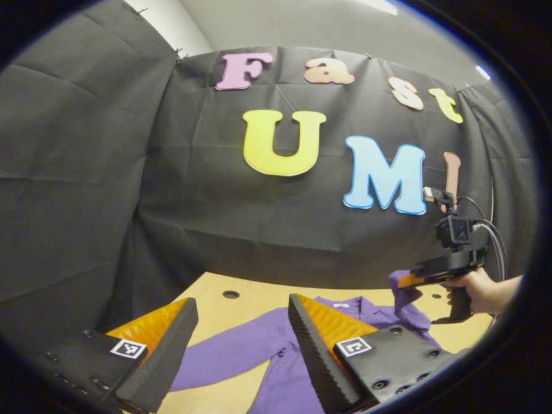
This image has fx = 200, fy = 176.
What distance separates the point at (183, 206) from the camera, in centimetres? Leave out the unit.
59.6
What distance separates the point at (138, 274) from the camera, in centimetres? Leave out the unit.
62.8
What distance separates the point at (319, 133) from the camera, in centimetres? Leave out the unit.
54.8
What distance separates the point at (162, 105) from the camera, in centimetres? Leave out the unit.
63.8
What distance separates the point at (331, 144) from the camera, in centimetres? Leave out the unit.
54.1
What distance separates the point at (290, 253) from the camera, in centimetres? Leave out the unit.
54.8
